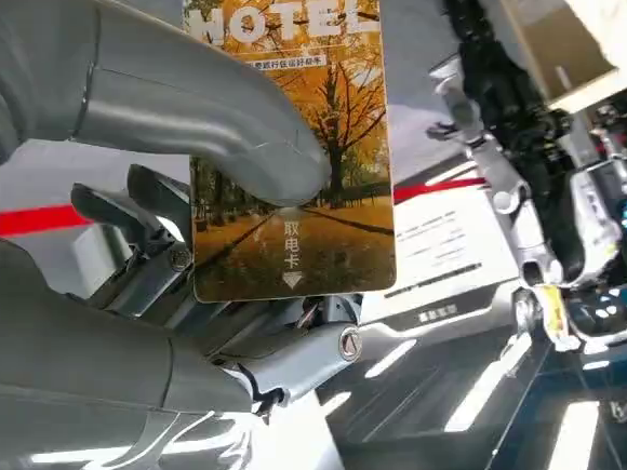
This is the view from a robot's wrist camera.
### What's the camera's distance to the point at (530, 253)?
58.8 in.

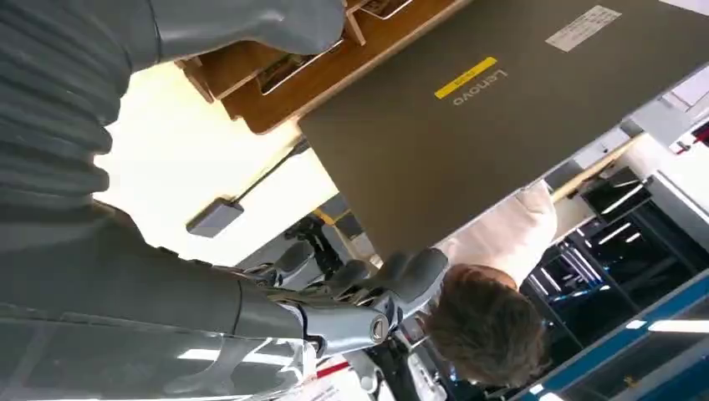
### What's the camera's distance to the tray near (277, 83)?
8.2 in.

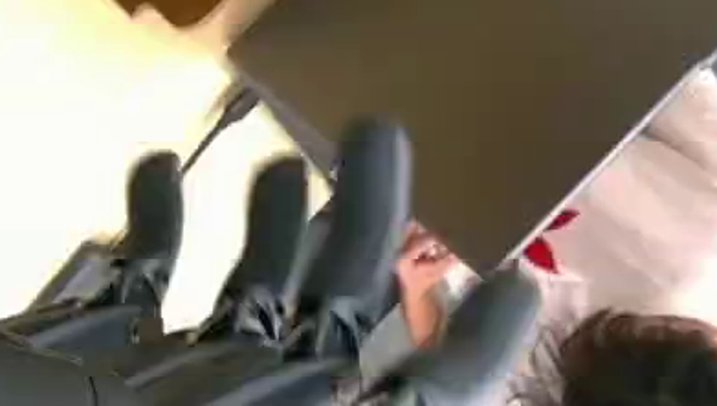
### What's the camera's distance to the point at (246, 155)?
22.8 in.

